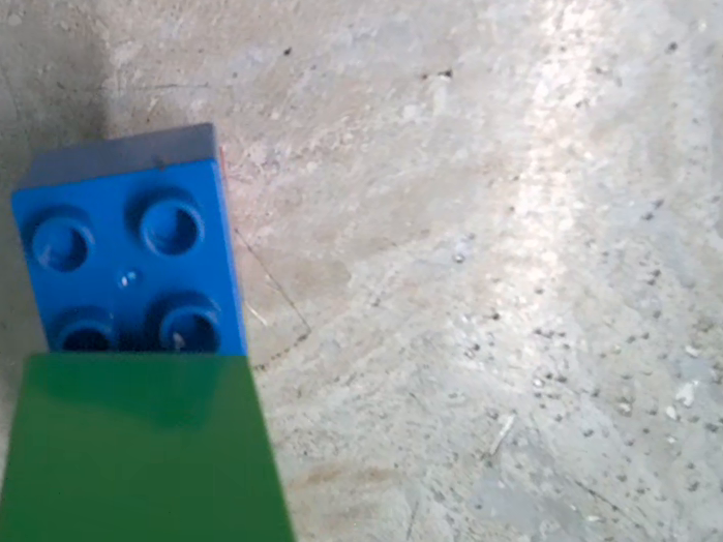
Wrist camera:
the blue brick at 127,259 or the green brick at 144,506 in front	The green brick
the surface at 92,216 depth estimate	0.097 meters
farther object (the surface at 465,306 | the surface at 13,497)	The surface at 465,306
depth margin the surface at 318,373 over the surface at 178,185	0.089 meters
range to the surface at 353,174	0.166 meters
